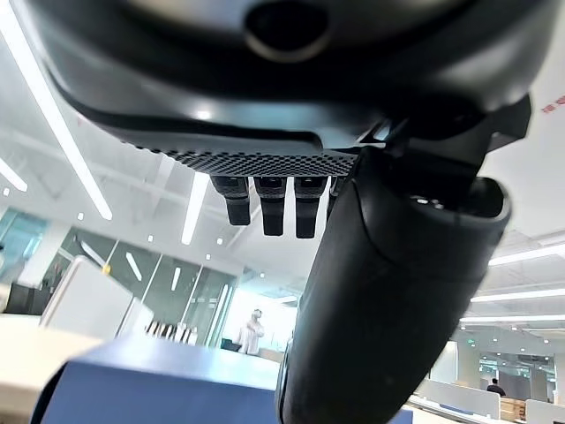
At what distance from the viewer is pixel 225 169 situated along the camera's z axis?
0.100 metres

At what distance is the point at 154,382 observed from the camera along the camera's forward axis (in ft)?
0.568

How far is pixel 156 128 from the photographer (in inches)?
2.44

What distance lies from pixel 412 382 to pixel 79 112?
4.23 inches

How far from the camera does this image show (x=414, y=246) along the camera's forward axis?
0.063 metres

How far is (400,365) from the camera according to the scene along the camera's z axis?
0.241 ft

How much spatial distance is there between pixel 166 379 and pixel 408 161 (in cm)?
19.7

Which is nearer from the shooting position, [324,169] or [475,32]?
[475,32]

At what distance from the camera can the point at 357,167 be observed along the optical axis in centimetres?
7.0

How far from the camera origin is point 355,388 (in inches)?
3.06

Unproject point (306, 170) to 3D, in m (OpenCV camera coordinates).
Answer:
(0.004, -0.018, 0.097)

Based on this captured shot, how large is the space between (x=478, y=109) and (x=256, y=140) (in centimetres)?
5.1

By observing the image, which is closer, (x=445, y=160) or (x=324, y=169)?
(x=445, y=160)

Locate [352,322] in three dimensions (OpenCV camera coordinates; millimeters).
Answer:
(16, 28, 75)

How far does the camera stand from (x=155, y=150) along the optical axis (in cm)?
7.2

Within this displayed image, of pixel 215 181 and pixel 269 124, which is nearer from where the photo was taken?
pixel 269 124

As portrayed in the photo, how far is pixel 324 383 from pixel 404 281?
42 mm

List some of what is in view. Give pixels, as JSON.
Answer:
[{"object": "folder", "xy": [159, 388]}]
